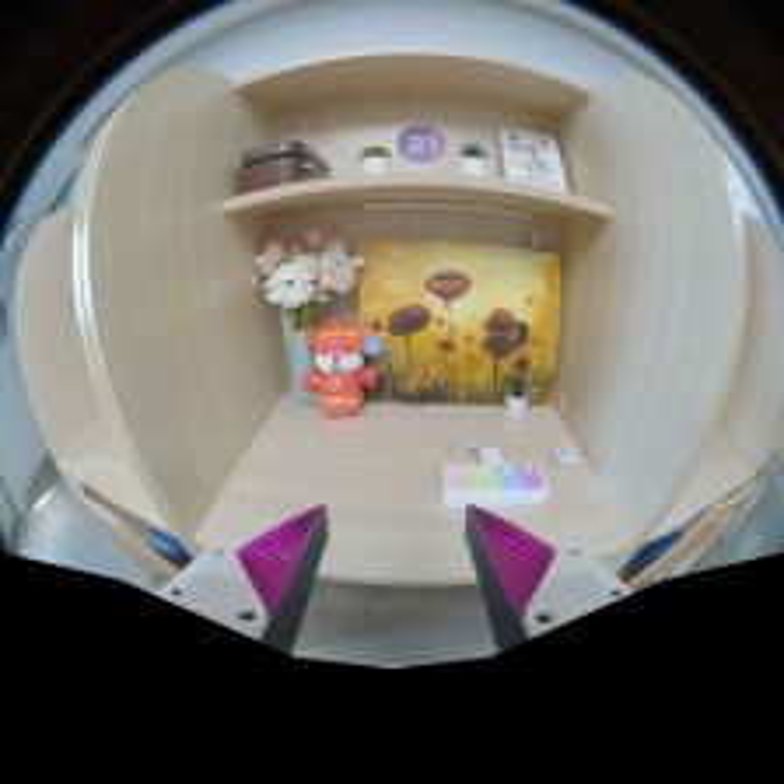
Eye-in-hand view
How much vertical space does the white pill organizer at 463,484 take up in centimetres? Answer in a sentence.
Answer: It stands 3.7 centimetres high.
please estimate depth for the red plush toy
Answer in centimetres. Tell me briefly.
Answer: About 69.6 centimetres from the camera.
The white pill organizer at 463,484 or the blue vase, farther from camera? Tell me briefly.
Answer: The blue vase, I'd say.
